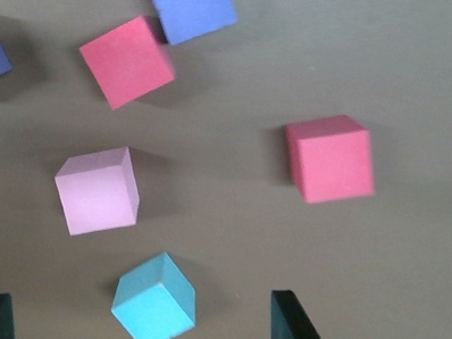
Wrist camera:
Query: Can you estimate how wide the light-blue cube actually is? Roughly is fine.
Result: approximately 82 mm
